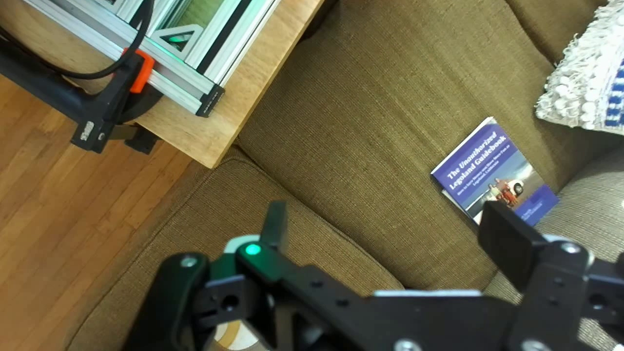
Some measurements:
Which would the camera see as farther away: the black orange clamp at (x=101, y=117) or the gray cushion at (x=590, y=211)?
the gray cushion
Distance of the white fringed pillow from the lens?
62.2 cm
